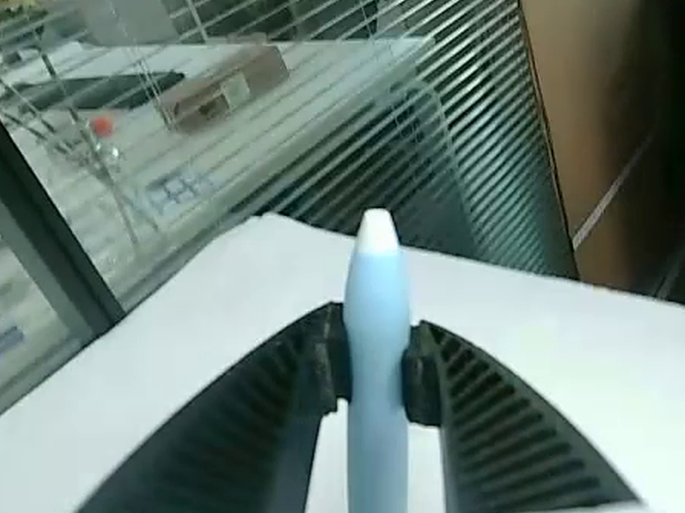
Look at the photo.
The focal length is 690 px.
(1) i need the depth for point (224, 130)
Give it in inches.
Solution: 31.3 in
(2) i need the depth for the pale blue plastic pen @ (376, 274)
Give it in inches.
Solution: 5.1 in
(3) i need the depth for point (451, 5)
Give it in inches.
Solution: 39.2 in
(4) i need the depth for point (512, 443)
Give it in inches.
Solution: 3.8 in
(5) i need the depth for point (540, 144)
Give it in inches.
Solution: 48.4 in
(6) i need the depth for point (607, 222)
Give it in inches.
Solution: 57.8 in
